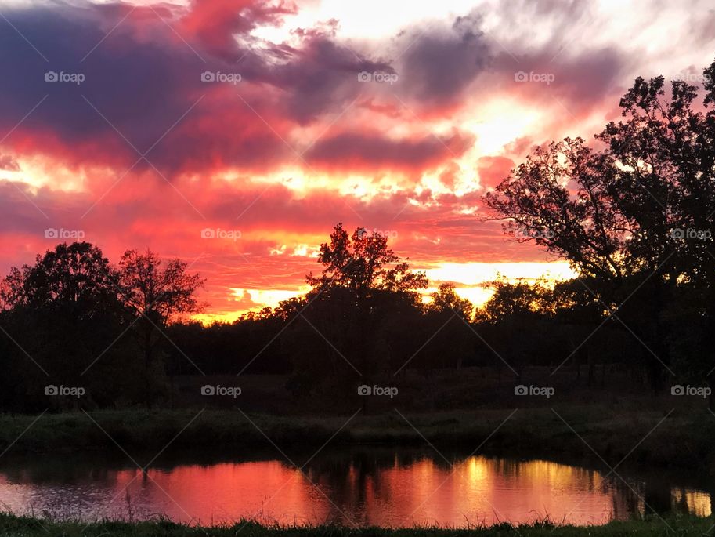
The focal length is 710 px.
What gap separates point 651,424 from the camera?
29225 millimetres

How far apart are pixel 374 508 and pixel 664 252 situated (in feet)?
66.2

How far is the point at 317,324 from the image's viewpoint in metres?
44.4

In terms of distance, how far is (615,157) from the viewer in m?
35.5

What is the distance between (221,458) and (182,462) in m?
1.78

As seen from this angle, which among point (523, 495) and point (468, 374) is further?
point (468, 374)

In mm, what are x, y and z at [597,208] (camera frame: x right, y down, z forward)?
(12407, -3109, 36505)

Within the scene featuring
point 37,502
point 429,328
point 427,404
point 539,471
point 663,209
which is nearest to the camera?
point 37,502

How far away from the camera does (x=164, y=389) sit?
46999 mm

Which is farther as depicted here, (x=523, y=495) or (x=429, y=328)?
(x=429, y=328)

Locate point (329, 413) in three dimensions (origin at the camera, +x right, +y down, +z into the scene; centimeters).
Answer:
(-185, 953, 4664)

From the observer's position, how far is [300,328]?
47185 mm

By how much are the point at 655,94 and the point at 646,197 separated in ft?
16.6

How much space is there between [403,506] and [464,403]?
36.8 m

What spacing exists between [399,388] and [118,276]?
990 inches

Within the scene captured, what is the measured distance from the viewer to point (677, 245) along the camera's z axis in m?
30.9

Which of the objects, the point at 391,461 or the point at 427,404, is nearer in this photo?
the point at 391,461

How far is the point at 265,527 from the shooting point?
13356 millimetres

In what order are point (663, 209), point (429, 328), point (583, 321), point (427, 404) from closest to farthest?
point (663, 209) < point (583, 321) < point (427, 404) < point (429, 328)

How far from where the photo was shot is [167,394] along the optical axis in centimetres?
4772

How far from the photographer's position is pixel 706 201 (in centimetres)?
2994

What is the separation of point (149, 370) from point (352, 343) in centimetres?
1305

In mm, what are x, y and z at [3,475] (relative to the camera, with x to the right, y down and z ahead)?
(-12680, 7408, 25498)
